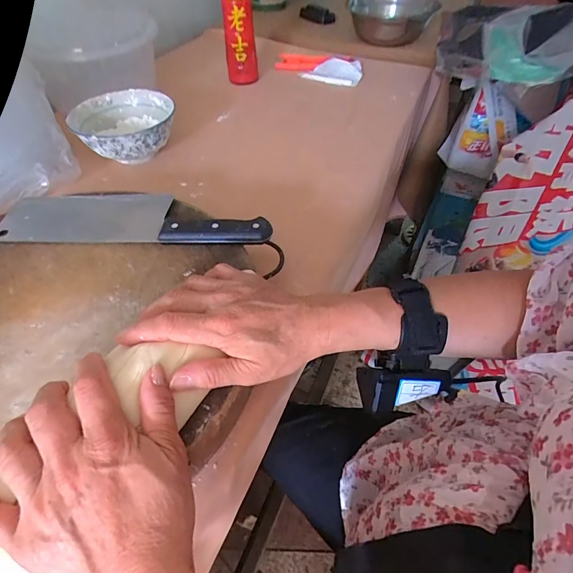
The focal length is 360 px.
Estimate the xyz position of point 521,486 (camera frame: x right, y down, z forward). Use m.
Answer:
(0.160, 0.136, 0.245)

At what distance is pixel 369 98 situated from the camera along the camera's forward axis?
0.770m

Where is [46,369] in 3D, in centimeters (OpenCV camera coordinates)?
(-18.7, 6.5, 28.0)

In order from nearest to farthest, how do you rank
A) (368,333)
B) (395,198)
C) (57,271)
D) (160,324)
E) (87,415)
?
1. (87,415)
2. (160,324)
3. (368,333)
4. (57,271)
5. (395,198)

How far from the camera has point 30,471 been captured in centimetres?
19.2

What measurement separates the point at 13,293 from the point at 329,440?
40.9cm

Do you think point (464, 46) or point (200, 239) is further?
point (464, 46)

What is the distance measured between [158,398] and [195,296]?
7.8cm

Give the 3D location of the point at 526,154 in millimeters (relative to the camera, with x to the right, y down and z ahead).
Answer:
(403, -223, 604)

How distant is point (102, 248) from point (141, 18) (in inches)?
19.22

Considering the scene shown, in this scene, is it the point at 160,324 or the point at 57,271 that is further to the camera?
the point at 57,271

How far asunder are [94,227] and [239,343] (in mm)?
241

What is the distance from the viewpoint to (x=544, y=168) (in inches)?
23.89

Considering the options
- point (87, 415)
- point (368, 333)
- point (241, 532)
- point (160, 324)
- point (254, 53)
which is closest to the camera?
point (87, 415)

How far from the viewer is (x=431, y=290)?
28.6 centimetres

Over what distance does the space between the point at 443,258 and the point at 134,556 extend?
3.283 ft

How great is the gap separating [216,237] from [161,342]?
0.142 meters

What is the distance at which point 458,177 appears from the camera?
81.9 cm

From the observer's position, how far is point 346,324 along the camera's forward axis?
26.7 cm

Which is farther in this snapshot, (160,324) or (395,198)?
(395,198)

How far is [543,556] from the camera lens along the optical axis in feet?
0.549

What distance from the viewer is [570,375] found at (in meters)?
0.220

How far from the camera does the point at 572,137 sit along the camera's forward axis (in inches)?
23.21
